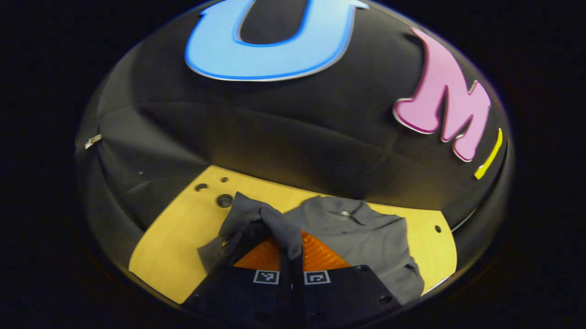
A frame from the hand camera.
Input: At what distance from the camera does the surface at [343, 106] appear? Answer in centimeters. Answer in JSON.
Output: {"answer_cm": 21.1}
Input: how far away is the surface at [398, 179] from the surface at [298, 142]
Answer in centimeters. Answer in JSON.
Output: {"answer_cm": 28.4}
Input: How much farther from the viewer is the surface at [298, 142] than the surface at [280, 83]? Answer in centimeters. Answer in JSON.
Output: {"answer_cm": 9.7}
